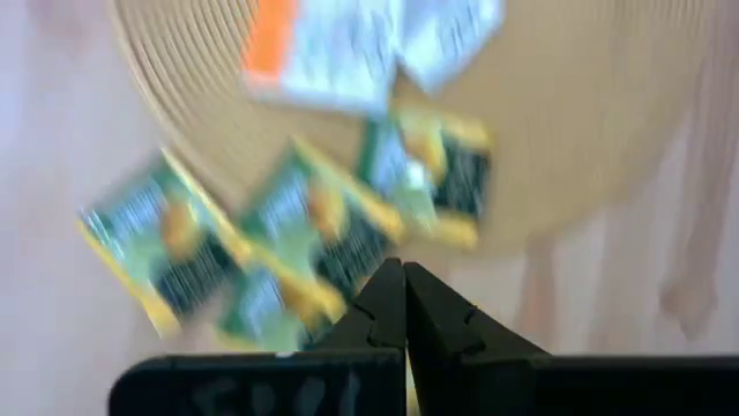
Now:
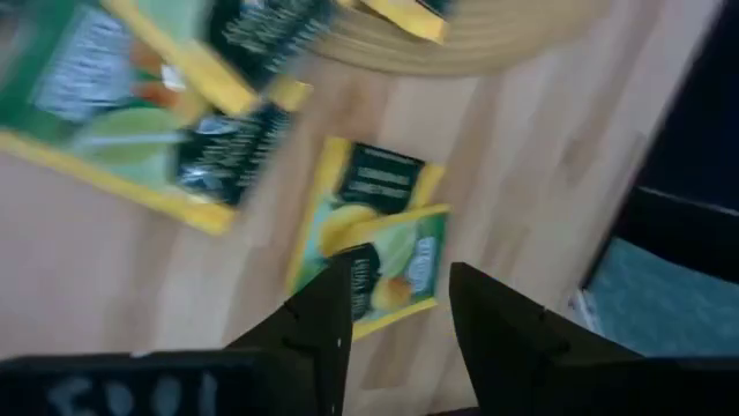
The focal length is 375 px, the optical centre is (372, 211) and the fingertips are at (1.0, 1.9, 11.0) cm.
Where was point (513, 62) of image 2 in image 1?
[559, 235]
